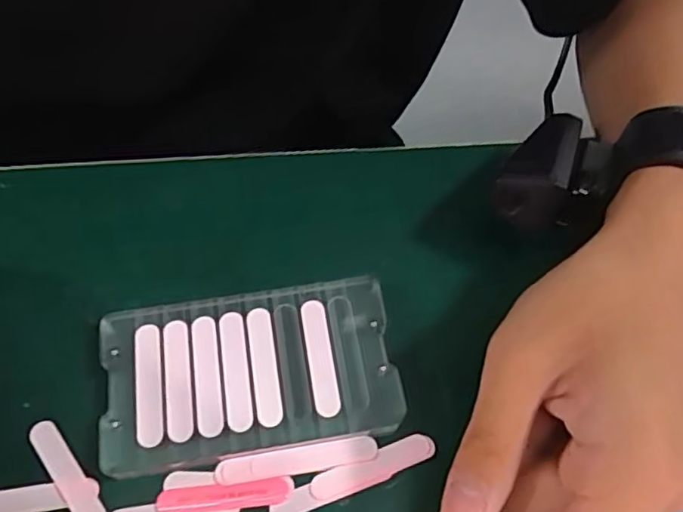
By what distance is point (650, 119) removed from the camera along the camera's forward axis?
0.258 metres

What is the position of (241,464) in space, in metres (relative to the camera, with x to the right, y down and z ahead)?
(-0.041, 0.085, 0.245)

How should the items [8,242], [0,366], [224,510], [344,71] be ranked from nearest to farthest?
1. [224,510]
2. [0,366]
3. [8,242]
4. [344,71]

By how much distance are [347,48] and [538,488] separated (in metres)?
0.253

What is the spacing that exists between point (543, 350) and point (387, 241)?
118 millimetres

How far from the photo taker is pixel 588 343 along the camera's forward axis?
19.3cm

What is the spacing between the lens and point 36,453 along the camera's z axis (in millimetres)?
244

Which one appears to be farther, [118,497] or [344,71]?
[344,71]

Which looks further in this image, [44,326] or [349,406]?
[44,326]

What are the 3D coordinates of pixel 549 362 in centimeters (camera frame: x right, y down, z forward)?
(6.8, 3.5, 19.9)

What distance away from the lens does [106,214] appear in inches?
11.77

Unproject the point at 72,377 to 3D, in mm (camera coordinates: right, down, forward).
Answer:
(-117, 53, 261)

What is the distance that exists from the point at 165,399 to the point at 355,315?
0.286 feet

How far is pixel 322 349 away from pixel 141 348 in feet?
0.252

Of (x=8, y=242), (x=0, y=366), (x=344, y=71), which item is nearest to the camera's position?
(x=0, y=366)

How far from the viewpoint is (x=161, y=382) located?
25.0cm

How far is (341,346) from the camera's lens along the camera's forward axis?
0.260 meters

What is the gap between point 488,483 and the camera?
194 mm

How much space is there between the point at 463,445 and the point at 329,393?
64 millimetres

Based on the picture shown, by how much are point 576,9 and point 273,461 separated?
0.294 meters

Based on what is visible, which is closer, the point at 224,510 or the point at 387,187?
the point at 224,510

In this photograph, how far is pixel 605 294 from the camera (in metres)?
0.202

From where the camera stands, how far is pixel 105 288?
0.282m
